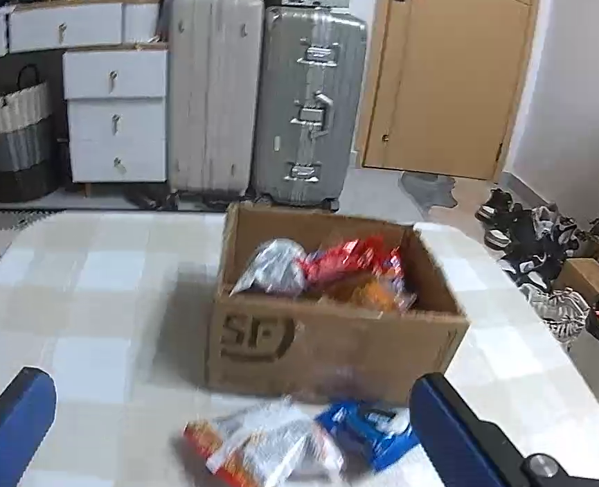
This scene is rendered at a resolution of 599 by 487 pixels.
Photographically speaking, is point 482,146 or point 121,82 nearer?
point 121,82

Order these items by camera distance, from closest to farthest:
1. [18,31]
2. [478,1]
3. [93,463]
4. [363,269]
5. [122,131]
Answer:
1. [93,463]
2. [363,269]
3. [18,31]
4. [122,131]
5. [478,1]

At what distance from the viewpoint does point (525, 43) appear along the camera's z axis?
2.46 meters

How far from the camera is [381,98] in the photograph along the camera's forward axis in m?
2.50

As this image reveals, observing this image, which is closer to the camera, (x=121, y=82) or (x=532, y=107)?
(x=121, y=82)

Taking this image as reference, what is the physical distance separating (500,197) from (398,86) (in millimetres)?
920

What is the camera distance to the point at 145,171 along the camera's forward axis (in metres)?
1.75

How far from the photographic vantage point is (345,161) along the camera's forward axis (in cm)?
195.1

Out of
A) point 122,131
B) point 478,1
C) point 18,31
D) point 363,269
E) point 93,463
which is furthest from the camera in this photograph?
point 478,1

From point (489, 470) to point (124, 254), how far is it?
569 mm

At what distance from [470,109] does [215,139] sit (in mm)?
1843

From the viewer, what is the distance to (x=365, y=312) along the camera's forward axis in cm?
36.3

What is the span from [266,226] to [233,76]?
4.303ft

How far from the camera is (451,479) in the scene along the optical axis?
0.297 feet

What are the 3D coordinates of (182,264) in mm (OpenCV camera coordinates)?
(-159, 29, 569)

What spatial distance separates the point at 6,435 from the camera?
0.07 metres

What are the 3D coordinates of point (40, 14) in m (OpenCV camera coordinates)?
(-0.931, -0.877, 1.222)

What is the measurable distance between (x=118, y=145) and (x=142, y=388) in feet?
4.95

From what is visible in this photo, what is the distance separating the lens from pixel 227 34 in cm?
151.9

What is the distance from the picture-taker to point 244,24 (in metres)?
1.51

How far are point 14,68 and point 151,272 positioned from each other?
5.196 feet

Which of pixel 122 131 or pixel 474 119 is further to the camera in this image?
pixel 474 119

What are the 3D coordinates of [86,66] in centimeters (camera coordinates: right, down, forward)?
(-80.4, -70.2, 141.5)
